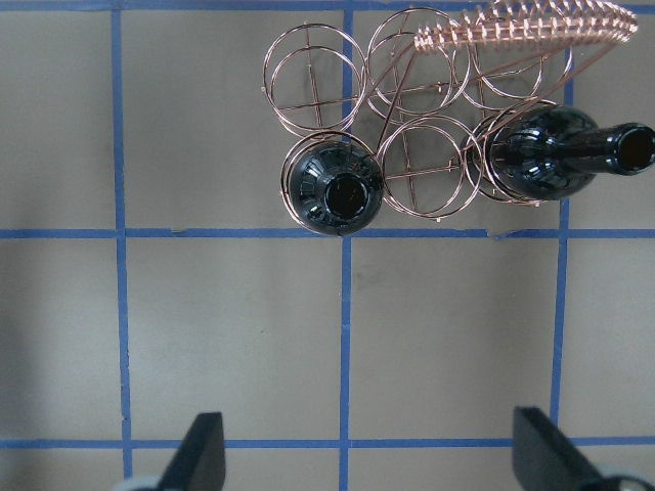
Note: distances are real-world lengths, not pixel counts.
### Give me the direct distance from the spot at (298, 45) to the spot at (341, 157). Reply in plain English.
I'd say 21.0 centimetres.

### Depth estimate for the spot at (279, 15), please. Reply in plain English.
49.0 centimetres from the camera.

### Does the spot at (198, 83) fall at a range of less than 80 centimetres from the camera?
yes

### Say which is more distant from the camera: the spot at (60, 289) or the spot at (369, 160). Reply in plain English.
The spot at (60, 289) lies farther out.

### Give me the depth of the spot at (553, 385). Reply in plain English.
That's 52.9 centimetres.

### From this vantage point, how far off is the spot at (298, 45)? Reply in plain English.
49.2 centimetres, roughly.

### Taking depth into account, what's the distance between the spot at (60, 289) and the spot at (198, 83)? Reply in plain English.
They're about 26.8 centimetres apart.

